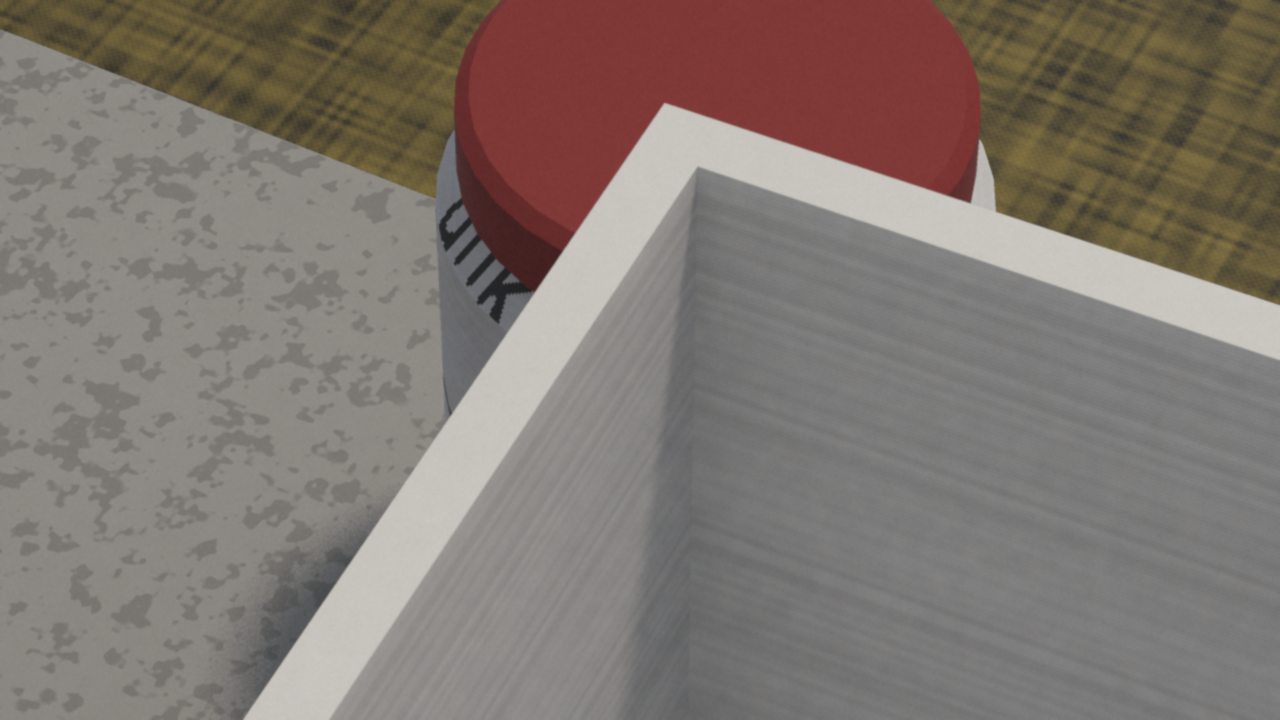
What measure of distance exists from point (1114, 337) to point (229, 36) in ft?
3.96

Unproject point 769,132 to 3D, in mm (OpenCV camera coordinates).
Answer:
(17, -30, 562)

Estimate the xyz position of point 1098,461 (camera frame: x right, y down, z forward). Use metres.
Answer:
(0.052, 0.011, 0.480)

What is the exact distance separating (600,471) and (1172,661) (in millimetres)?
73

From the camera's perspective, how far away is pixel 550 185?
555 mm

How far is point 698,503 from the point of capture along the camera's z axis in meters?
0.52

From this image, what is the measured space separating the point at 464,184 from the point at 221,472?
12.1cm

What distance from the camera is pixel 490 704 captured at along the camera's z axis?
1.541 feet

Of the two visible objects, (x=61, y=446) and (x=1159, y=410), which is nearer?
(x=1159, y=410)

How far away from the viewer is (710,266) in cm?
48.7

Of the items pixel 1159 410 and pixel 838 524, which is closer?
pixel 1159 410

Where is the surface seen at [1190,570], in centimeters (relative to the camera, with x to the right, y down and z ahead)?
(6.3, 2.4, 48.6)

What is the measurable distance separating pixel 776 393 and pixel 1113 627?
0.05 m

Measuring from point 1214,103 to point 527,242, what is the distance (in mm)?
1096

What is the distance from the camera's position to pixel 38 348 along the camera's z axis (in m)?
0.69

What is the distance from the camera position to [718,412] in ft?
1.65

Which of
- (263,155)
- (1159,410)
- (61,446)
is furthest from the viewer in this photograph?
(263,155)

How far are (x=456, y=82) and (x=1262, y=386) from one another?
5.87 inches

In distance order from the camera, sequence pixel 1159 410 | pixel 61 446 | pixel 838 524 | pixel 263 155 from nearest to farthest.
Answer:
pixel 1159 410
pixel 838 524
pixel 61 446
pixel 263 155

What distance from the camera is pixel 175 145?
72.3cm

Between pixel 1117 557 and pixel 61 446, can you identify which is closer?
pixel 1117 557

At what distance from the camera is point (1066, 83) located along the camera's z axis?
162.9cm

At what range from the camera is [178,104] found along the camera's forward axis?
0.73 metres
